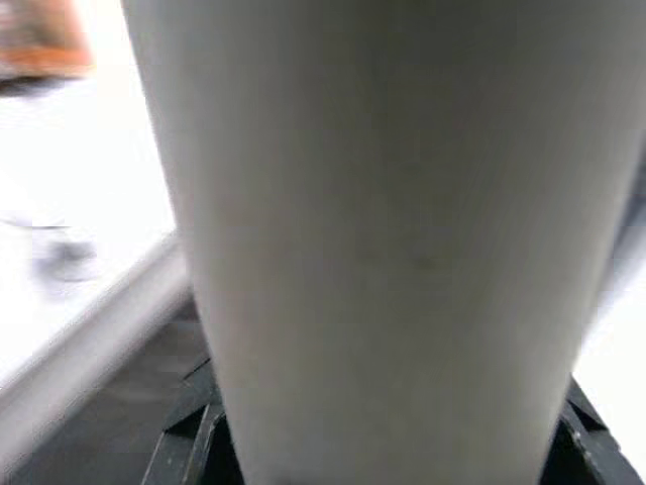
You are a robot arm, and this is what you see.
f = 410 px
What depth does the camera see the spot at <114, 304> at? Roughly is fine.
13 inches.
